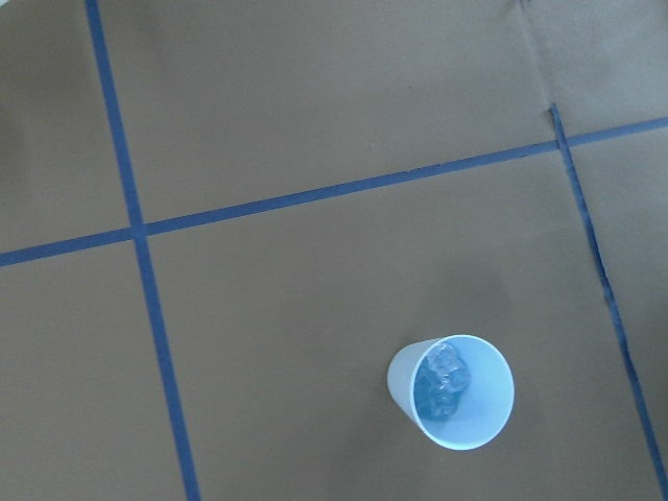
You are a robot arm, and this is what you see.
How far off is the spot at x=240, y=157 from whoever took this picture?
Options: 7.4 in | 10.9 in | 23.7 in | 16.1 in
16.1 in
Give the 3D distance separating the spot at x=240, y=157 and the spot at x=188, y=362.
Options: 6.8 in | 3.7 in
6.8 in
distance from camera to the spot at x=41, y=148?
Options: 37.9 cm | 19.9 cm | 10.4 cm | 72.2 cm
37.9 cm
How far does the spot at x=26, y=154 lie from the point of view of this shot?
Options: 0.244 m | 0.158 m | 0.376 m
0.376 m
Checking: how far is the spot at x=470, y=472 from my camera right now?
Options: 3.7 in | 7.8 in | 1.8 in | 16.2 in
16.2 in
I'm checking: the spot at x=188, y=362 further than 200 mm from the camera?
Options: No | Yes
Yes
